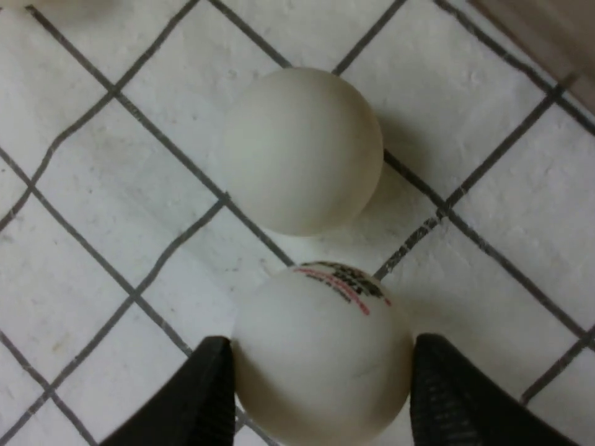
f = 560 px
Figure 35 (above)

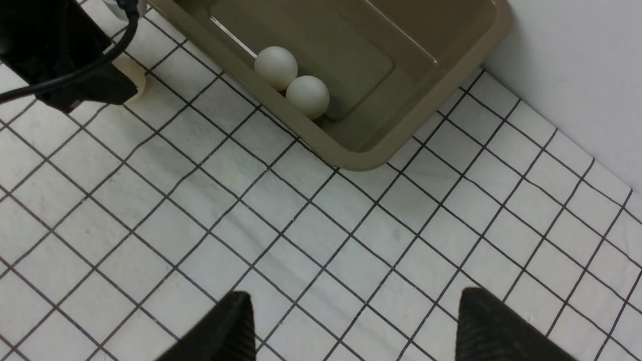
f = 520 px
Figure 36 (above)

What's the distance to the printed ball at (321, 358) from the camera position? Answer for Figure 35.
Close to 10.7 centimeters.
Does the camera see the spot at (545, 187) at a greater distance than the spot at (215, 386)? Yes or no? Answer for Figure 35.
yes
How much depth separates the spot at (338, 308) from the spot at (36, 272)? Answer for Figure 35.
That's about 5.9 centimeters.
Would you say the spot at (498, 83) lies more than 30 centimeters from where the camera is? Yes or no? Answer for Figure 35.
no
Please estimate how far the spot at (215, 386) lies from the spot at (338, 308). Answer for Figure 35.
The distance is about 2.9 centimeters.
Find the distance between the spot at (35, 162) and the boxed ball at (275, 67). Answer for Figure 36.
21.8 centimeters
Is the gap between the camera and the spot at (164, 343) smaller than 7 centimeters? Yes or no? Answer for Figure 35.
no
